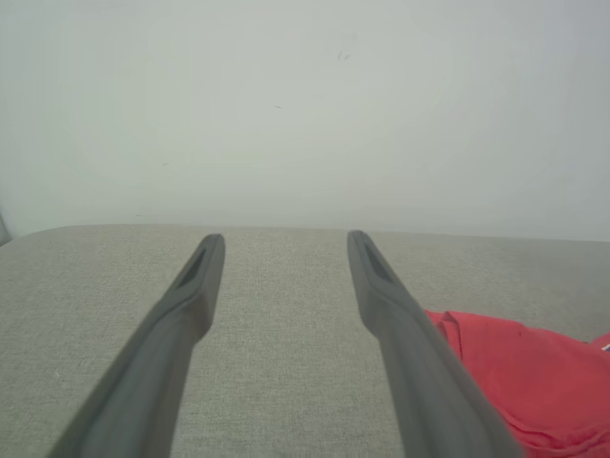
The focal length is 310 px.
Okay, how far behind point 372,322 does point 68,391 sit? (in m) A rough figure will do.
0.14 m
Depth of the garment seen at 556,381 from the viewer? (in m) A rough figure will do.
0.21 m
Please report the distance between the lens and point 112,112. (in m) A rough figure will do.
0.53 m
Which is nearer to the camera, would you say: point 595,203 or point 324,415?
point 324,415
Depth to point 237,217, please. (in m) A rough figure will do.
0.65 m
Tell me how far into the scene point 380,126 sits, measured from the camera. (in m) A rough figure will do.
0.58 m
